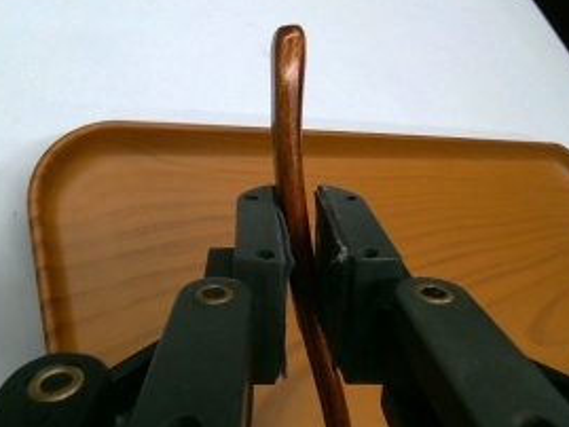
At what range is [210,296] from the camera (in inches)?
3.00

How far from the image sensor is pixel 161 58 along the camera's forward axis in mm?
201

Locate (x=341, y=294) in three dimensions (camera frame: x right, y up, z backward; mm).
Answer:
(10, -15, -84)

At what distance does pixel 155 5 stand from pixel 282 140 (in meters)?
0.16

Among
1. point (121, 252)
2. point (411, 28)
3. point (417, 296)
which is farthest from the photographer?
point (411, 28)

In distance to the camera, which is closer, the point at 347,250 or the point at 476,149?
the point at 347,250

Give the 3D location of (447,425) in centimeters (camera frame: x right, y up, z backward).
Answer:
(2.0, -2.7, -5.7)

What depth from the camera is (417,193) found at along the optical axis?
0.821 feet

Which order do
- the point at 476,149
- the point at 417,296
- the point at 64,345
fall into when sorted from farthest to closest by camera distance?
the point at 476,149 → the point at 64,345 → the point at 417,296

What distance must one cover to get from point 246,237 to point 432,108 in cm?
24.9

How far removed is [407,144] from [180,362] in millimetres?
217

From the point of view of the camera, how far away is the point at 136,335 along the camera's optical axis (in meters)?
0.14

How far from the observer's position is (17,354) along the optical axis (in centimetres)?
12.1

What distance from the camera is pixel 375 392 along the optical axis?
0.18 meters

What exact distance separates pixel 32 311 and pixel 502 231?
0.828ft

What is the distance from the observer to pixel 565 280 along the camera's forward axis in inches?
11.42

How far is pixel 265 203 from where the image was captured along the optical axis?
10.4cm

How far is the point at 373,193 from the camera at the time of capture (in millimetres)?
230

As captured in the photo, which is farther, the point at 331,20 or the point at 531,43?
the point at 531,43

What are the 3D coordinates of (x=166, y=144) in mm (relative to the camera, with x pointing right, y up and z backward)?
(-45, 26, -173)

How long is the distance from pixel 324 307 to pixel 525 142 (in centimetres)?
28.9

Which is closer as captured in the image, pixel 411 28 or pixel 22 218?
pixel 22 218

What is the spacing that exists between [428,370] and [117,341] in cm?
10.2
